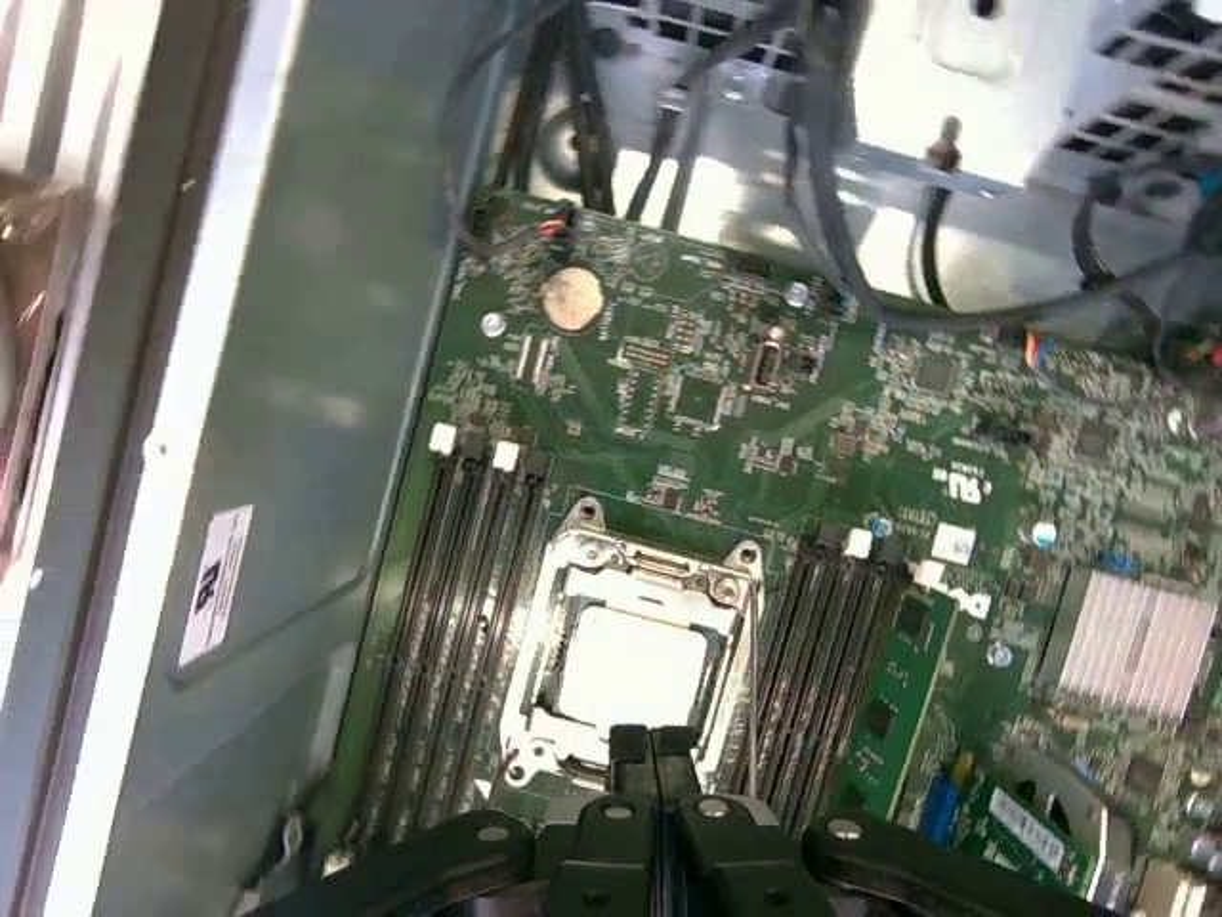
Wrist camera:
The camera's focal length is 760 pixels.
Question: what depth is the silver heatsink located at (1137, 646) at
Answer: 9.7 in

